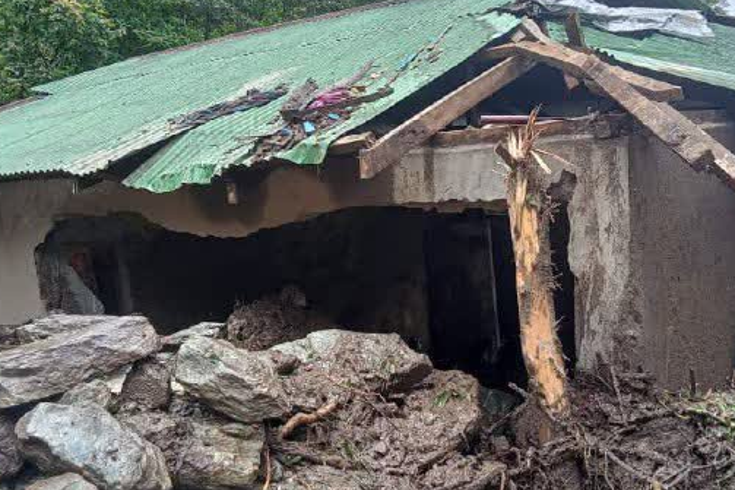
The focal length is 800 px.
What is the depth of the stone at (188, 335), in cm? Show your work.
Opposite edges: (161, 341), (225, 326)
Physical span ≈ 39.0 cm
Apparent span = sqrt((225 - 161)^2 + (341 - 326)^2) = 66 px
Distance from the camera = focal length * physical span / apparent span = 800 * 39.0 / 66 = 472.7 cm
